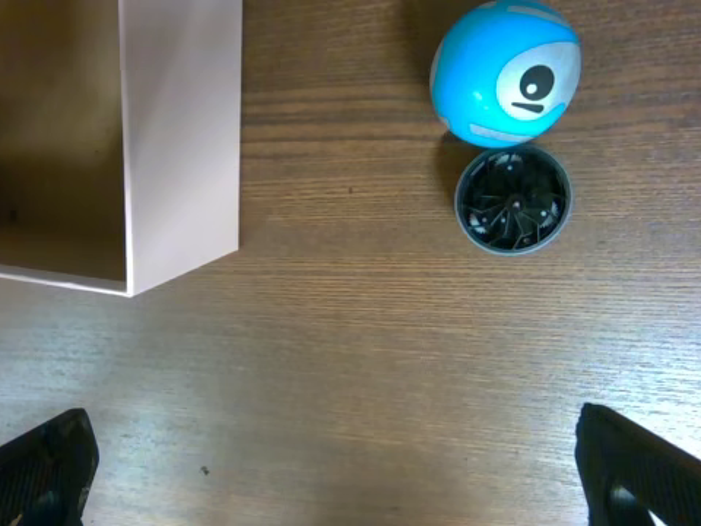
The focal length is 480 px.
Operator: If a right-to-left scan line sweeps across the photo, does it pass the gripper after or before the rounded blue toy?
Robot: after
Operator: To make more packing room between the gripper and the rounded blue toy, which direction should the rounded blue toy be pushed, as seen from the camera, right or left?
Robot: right
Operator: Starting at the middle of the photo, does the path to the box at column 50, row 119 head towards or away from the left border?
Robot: towards
